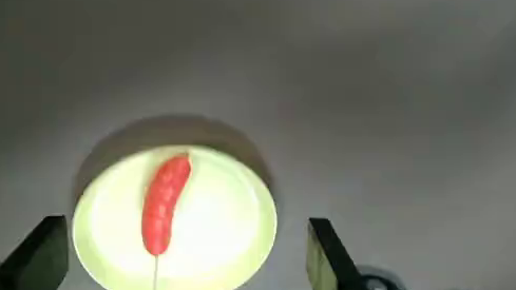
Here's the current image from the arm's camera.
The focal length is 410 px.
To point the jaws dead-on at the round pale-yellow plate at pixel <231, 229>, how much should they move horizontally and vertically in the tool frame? right by 24 millimeters, down by 119 millimeters
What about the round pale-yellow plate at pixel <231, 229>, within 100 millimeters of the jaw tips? no
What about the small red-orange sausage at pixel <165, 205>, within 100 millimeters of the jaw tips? no
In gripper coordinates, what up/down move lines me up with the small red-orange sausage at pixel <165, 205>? down by 79 millimeters
